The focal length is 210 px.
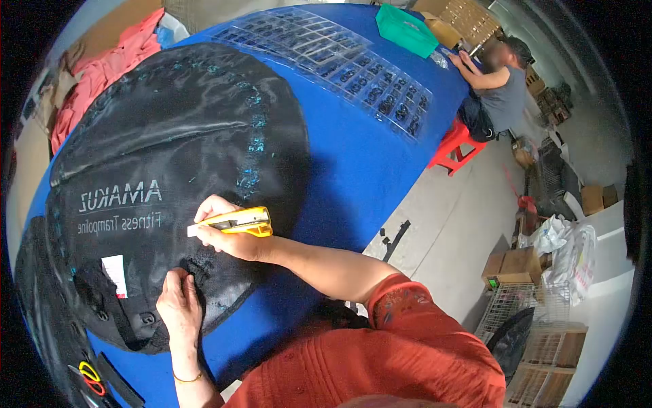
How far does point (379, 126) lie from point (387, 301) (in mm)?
449

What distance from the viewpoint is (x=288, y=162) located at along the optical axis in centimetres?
41.7

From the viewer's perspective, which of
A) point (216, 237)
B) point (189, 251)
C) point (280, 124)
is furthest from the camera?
point (280, 124)

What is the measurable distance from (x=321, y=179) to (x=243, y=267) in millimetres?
236

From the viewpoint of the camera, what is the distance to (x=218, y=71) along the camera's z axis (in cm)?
44.4

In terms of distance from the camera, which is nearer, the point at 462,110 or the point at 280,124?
the point at 280,124

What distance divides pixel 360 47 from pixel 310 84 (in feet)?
0.943

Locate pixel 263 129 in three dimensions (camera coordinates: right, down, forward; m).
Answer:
(-0.133, -0.185, 0.425)

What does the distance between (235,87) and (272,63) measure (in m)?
0.161

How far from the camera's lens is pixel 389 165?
1.682ft

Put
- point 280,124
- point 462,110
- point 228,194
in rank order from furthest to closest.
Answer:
1. point 462,110
2. point 280,124
3. point 228,194

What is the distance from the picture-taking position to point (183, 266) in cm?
31.5

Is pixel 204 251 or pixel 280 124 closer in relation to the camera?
pixel 204 251

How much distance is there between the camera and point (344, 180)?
45.5 cm

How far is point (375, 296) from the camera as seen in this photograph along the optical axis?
1.036 feet

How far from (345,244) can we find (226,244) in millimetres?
249

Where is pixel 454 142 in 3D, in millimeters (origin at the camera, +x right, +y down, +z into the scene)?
(1041, -552, 1336)

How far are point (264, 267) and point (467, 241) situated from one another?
62.82 inches

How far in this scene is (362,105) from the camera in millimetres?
526

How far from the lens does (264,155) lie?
1.343 feet

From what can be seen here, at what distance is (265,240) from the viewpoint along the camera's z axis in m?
0.322

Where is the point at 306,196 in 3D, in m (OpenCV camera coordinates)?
(-0.034, -0.033, 0.422)

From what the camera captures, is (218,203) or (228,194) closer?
(218,203)
